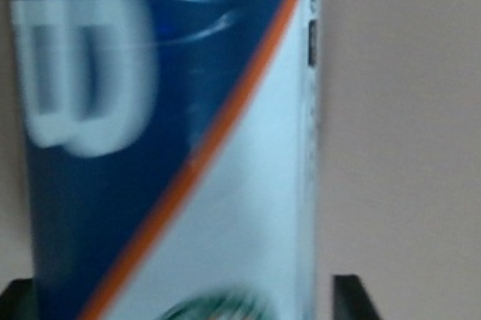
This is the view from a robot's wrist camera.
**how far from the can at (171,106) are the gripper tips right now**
3.4 inches

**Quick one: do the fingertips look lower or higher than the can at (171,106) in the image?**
lower

